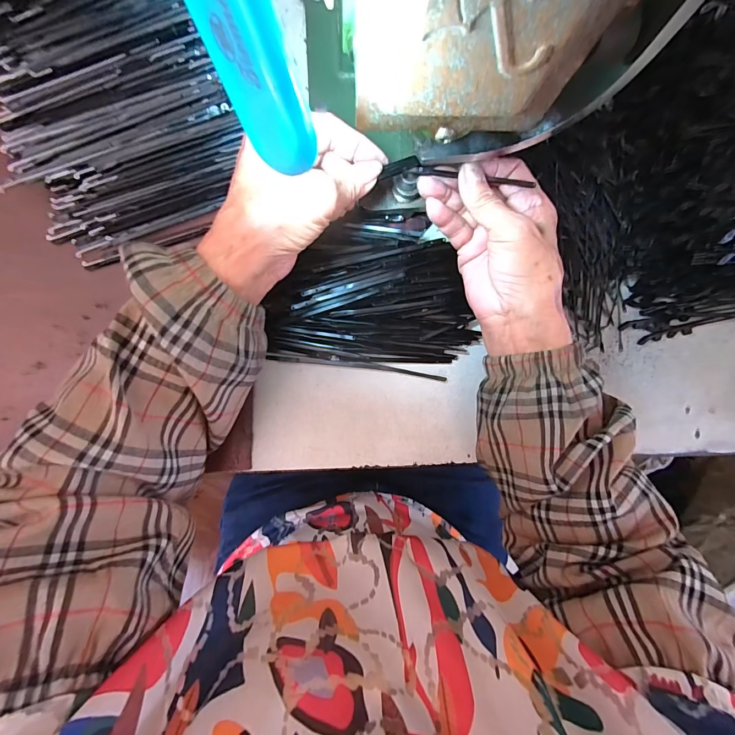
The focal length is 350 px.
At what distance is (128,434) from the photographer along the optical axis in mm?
194

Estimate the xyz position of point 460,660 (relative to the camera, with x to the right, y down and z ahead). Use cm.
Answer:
(5.3, 16.7, 20.0)

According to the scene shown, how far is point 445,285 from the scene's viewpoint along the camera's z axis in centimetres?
30.5

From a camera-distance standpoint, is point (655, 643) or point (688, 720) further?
point (655, 643)

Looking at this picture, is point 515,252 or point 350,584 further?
point 350,584

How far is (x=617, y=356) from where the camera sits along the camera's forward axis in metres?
0.328

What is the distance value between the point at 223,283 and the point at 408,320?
0.525 feet

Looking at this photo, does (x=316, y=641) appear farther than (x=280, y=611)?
No

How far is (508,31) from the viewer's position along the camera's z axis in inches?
4.75

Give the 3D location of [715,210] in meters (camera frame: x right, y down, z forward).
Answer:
(0.276, -0.124, 0.278)

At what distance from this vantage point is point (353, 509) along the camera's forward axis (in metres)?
0.360

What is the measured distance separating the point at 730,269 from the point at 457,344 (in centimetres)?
23.1

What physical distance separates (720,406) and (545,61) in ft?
1.199

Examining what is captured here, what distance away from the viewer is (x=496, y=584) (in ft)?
0.885

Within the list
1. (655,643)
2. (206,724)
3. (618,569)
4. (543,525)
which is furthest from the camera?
(543,525)

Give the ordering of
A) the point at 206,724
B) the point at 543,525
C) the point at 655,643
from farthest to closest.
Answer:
the point at 543,525, the point at 655,643, the point at 206,724

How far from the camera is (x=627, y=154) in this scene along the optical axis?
0.311 meters

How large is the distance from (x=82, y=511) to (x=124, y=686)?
0.085 meters

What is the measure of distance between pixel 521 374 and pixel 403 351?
99mm

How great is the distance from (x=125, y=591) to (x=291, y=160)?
212mm

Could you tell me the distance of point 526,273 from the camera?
23.4 centimetres

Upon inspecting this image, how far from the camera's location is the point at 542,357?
0.245 m

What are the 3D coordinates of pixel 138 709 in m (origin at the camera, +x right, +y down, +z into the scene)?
(-0.103, 0.153, 0.158)
